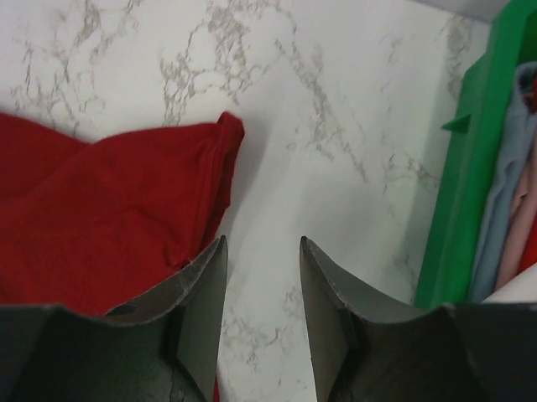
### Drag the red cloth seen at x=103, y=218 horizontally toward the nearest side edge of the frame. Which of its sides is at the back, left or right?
right

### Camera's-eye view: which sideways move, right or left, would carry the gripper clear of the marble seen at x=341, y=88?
left

